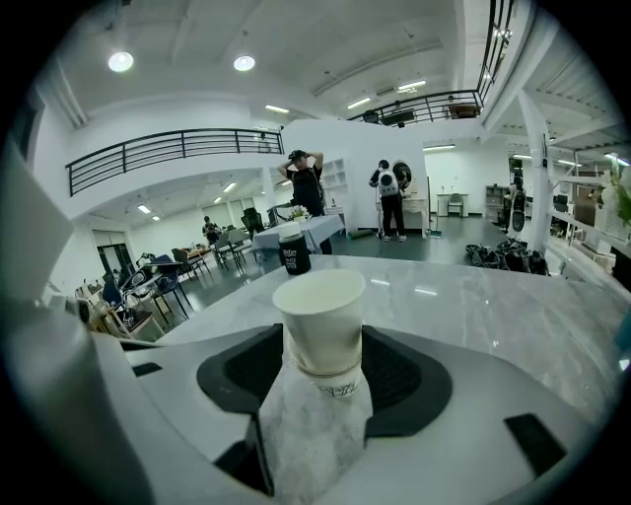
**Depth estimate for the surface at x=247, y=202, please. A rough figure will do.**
Approximately 5.11 metres.

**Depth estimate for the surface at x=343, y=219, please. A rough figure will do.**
Approximately 3.46 metres.

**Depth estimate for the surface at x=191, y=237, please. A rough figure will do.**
Approximately 4.37 metres.

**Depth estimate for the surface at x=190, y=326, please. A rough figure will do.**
Approximately 0.28 metres.

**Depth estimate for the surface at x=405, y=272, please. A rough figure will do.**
Approximately 0.35 metres.

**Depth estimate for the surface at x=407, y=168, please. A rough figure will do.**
Approximately 2.45 metres.

